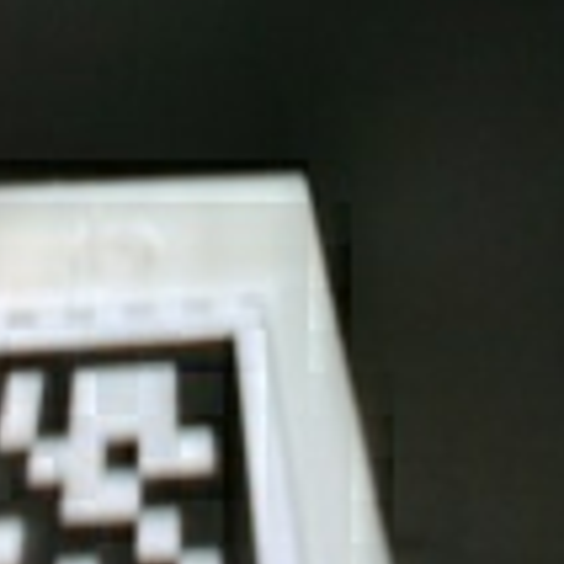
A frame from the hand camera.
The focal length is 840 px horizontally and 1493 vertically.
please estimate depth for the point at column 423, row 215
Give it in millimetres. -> about 103 millimetres
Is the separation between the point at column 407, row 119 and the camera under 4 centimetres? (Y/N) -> N
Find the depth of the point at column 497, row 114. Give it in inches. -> about 4 inches
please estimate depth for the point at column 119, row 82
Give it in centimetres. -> about 9 centimetres
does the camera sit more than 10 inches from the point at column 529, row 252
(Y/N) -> N
